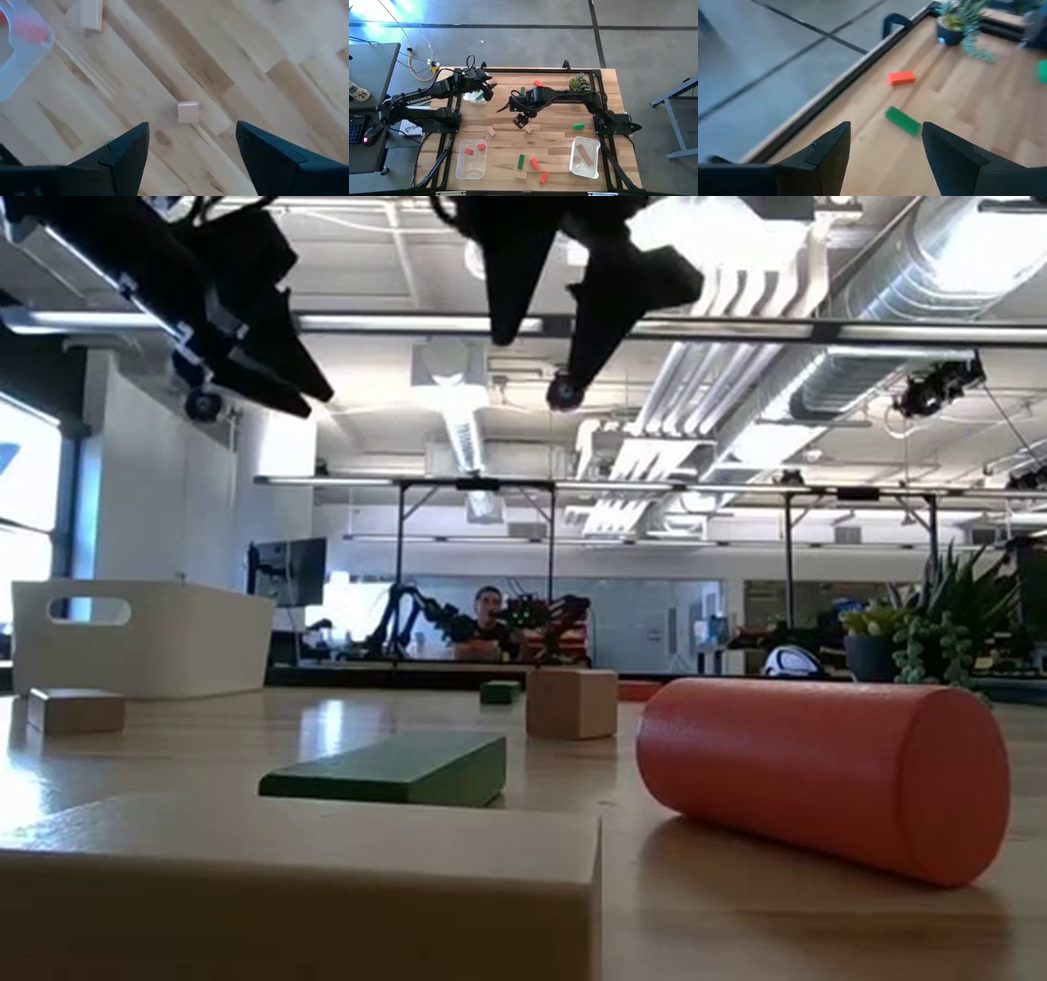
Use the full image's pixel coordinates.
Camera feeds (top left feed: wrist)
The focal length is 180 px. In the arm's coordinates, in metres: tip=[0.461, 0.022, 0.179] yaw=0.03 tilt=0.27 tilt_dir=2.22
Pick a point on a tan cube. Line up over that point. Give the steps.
Tan cube: at (188, 112)
Spot straight below the gripper: (202, 94)
Gap right in the image ≈ -0.021 m
Gap up in the image ≈ -0.025 m
Image right, in the arm's axes = (cos(yaw), sin(yaw)) = (cos(0.03), sin(0.03)) = (1.000, 0.030)
Image up, in the arm's axes = (-sin(yaw), cos(yaw)) = (-0.030, 1.000)
Move = gap right × image right + gap up × image up = -0.021 × (1.000, 0.030) + (-0.025) × (-0.030, 1.000) = (-0.020, -0.026) m
Target = tip + move = (0.461, 0.022) + (-0.020, -0.026) = (0.441, -0.004) m
Distance to move = √((-0.020)² + (-0.026)²) = 0.033 m
Lined up before moving (within 0.02 m)? 0.033 ≥ 0.02, so no
